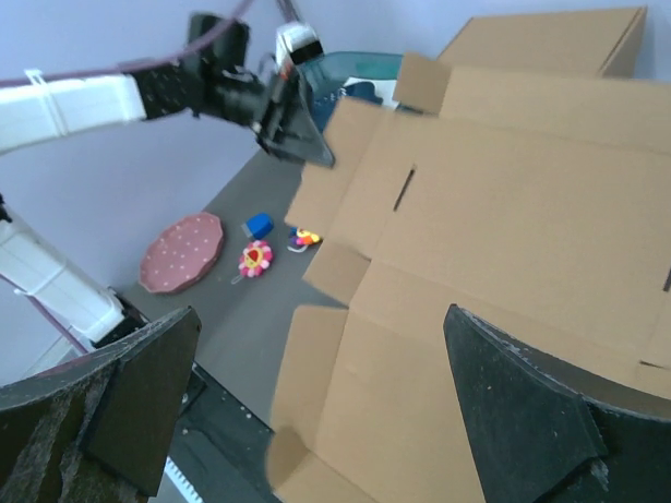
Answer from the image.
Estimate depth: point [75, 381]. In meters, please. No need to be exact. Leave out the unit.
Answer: 0.08
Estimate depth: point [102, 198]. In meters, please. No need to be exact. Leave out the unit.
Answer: 0.82
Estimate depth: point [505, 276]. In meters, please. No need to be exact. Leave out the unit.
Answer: 0.41
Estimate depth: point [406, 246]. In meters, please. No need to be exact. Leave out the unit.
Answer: 0.46
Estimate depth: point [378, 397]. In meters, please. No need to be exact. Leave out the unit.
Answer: 0.45
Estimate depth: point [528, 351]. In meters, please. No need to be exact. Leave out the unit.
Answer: 0.10
